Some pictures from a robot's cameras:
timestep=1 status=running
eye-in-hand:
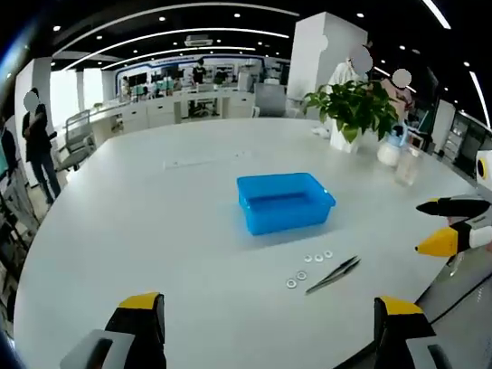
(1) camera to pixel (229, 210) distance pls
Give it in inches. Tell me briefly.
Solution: The depth is 15.5 in.
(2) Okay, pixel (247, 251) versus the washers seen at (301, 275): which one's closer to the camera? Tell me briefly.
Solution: That's the washers seen at (301, 275).
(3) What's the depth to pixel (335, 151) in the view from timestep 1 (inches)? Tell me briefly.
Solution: It's about 28.3 in away.
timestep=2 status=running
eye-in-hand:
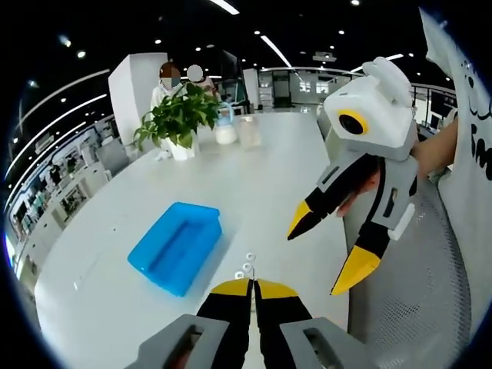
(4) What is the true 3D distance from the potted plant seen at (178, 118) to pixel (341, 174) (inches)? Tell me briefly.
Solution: My estimate is 21.9 in.
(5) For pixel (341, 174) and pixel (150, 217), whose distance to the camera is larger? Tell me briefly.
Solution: Pixel (150, 217) is more distant.
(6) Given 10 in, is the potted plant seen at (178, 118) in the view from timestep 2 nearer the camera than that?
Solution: no
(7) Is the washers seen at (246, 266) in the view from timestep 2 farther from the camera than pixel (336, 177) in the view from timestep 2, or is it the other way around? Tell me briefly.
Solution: Looks like the washers seen at (246, 266) in the view from timestep 2.
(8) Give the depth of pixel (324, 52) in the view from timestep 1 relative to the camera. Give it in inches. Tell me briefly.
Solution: Maybe 88.8 in.
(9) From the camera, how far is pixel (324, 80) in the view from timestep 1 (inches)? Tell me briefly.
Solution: Approximately 99.8 in.
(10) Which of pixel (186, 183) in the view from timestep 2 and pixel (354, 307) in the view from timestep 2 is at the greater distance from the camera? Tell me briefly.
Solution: Pixel (186, 183) in the view from timestep 2, it's more distant.
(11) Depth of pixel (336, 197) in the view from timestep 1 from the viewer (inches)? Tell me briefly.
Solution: It's 17.2 in away.
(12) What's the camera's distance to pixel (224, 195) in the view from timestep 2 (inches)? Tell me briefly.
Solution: 16.4 in or so.
